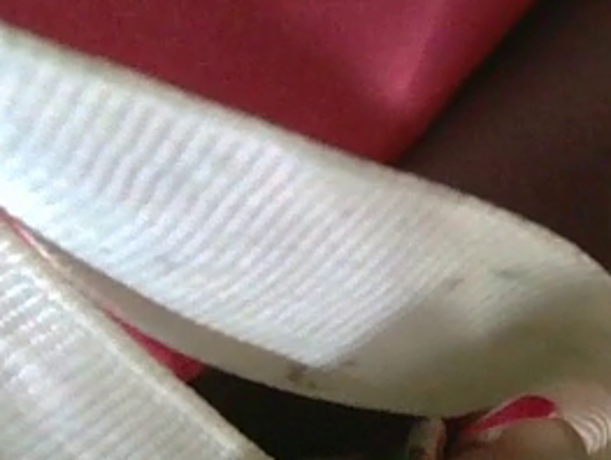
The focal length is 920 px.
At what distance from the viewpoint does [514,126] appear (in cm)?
7.2

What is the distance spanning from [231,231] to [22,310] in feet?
0.05

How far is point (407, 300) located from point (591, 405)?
0.02 metres

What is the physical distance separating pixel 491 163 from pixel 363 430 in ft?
0.09

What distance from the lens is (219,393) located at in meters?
0.07

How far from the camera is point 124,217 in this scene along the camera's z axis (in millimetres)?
63

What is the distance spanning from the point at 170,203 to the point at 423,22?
0.073ft

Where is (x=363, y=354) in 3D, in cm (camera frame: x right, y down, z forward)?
(0.4, 0.9, 6.9)

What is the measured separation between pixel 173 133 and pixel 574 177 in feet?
0.11

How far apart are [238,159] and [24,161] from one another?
0.045 ft

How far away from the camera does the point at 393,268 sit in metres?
0.06

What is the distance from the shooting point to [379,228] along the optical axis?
0.205ft

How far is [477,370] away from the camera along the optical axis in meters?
0.07

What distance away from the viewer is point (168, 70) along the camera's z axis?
65 millimetres

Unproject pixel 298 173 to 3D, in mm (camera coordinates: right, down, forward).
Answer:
(0, -4, 61)

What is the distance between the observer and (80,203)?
0.06 metres

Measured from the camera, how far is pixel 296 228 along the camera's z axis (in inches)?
2.48

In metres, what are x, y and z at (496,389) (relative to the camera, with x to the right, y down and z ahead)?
(0.015, 0.012, 0.071)
